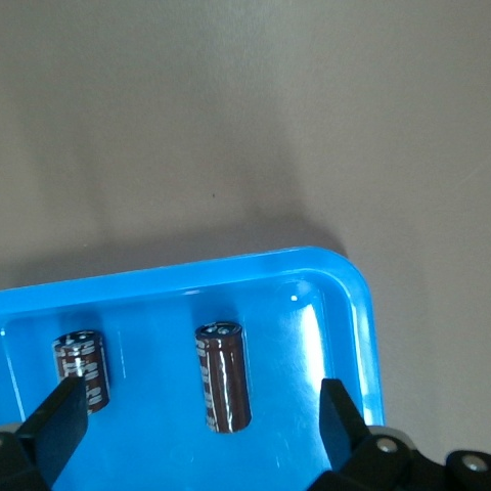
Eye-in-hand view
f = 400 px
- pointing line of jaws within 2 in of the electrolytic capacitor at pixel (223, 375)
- yes
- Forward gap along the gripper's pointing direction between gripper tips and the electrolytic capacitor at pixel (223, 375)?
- 68 mm
